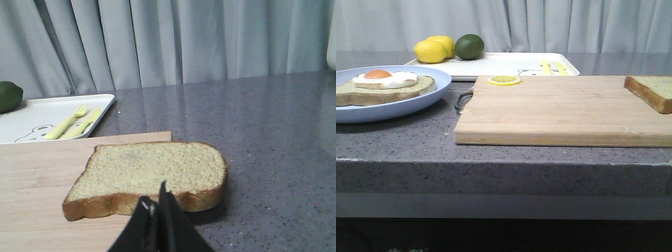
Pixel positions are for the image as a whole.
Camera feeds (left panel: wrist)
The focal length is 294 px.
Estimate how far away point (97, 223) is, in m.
0.24
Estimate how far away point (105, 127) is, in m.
0.51
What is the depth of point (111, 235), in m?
0.23
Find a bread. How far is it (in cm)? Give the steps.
Location: (153, 173)
Endpoints: (73, 183), (227, 173)
Apparent size = √((227 − 73)² + (183 − 173)²) = 154 px
Physical size ≈ 14.0 cm
Distance = focal length × physical size ÷ apparent size = 294 × 14.0 ÷ 154 = 26.7 cm
